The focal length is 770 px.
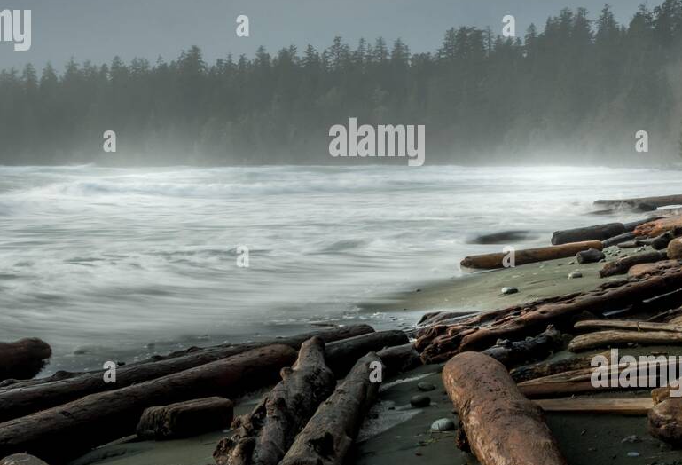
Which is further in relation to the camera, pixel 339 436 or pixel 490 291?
pixel 490 291

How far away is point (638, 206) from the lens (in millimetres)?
21635

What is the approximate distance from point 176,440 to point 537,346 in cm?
308

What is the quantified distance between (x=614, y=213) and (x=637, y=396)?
18144 millimetres

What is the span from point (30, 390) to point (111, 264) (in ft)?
39.1

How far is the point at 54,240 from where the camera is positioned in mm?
23458

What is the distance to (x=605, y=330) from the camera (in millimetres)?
6713

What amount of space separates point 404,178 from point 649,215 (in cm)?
3791

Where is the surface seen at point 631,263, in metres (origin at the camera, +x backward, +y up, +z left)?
(-10.60, -0.43, -4.06)

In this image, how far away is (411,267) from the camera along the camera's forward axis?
1578 centimetres

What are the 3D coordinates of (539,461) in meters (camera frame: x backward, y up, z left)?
(-3.53, -1.04, -0.91)

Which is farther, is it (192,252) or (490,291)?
(192,252)

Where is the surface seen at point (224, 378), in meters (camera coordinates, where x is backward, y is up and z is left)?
(-6.59, -1.21, 0.97)

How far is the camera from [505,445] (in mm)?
3808

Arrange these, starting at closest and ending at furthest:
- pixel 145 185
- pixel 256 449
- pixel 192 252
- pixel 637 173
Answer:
pixel 256 449 → pixel 192 252 → pixel 145 185 → pixel 637 173

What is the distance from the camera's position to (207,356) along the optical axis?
277 inches

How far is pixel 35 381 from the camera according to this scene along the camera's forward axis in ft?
21.9

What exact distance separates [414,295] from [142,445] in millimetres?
7068

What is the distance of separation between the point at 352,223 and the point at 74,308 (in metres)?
14.5

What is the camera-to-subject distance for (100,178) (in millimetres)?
50256

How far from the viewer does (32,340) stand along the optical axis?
8.40 m

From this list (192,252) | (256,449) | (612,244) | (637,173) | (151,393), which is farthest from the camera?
(637,173)
